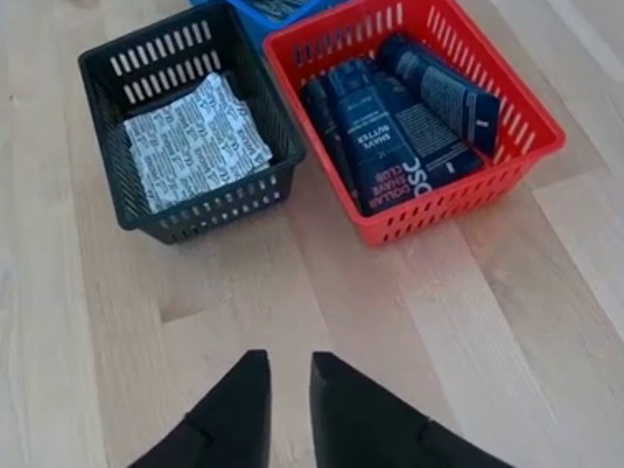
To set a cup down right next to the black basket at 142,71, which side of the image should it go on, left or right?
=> Left
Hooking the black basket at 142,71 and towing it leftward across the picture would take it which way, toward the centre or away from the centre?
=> Away from the centre
